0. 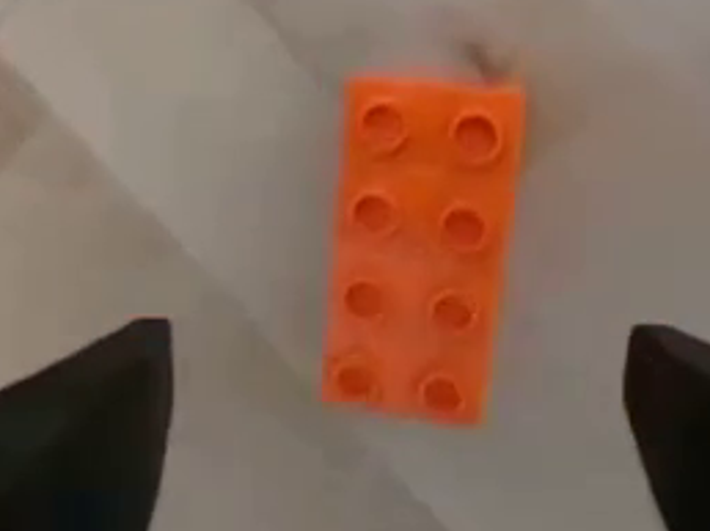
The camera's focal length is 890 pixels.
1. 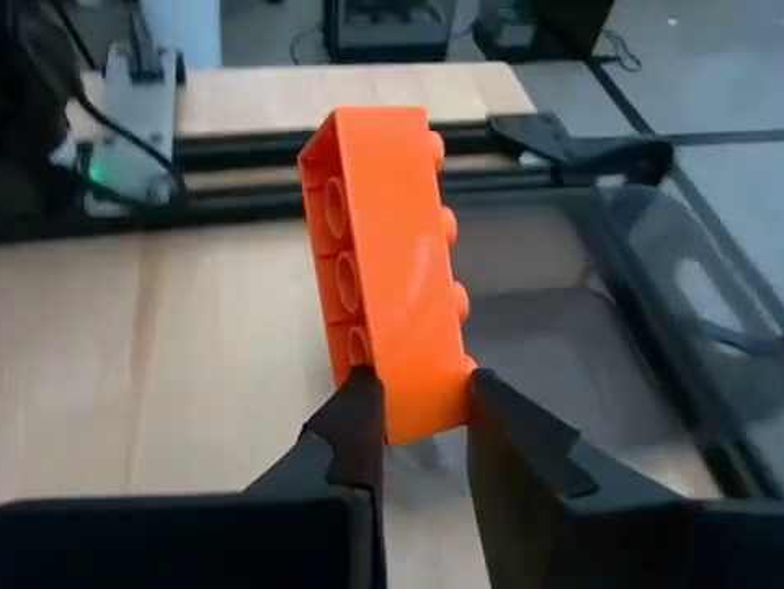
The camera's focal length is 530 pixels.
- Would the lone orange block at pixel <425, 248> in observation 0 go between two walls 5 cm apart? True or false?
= True
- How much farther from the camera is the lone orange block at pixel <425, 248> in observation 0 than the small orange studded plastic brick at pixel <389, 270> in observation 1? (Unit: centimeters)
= 5.2
